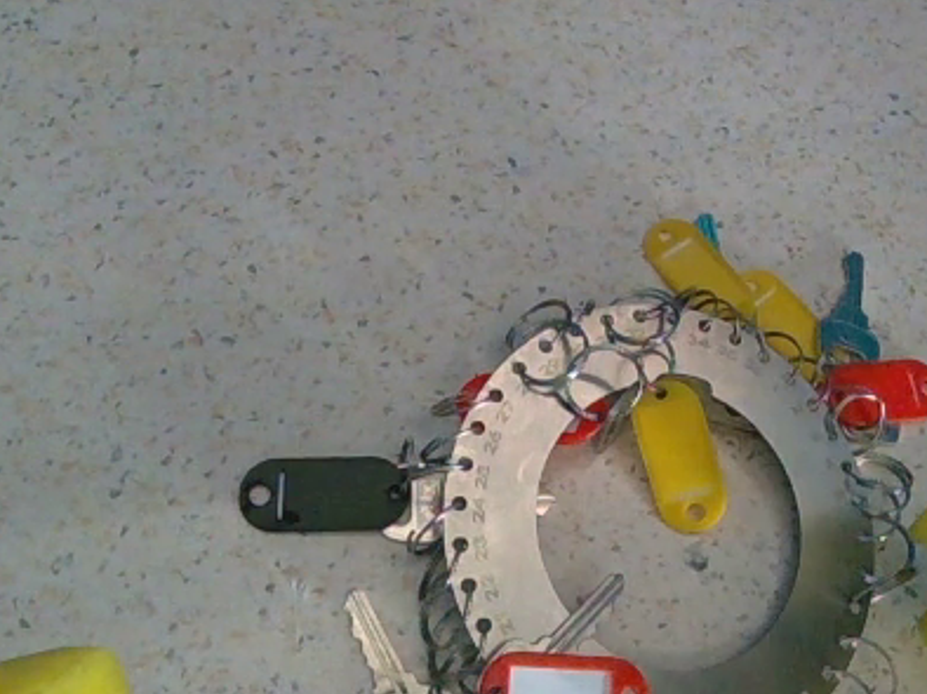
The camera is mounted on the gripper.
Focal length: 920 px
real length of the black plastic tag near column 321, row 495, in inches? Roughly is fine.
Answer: It's about 2 in long.
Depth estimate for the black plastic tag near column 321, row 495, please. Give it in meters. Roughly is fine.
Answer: It's 0.27 m away.
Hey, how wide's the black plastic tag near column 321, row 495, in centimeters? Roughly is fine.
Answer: Around 2 cm across.
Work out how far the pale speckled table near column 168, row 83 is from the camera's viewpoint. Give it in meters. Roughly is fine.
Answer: About 0.32 m.
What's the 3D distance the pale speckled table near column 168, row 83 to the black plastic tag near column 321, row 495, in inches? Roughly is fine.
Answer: They're about 6 in apart.
